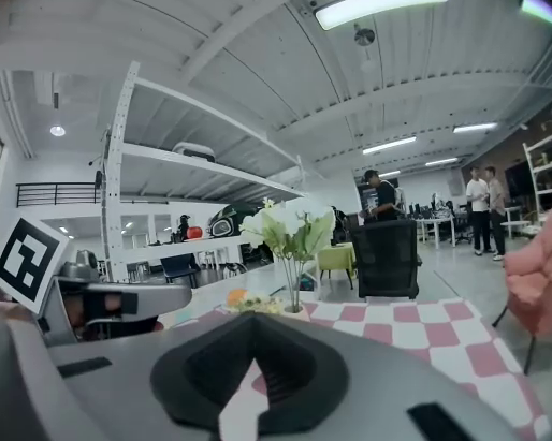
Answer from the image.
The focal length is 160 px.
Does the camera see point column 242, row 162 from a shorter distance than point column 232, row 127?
no

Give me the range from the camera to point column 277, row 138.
2.95 metres

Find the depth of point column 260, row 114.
2.36 metres

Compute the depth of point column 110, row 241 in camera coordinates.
0.38 metres

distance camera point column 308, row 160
4.33 metres

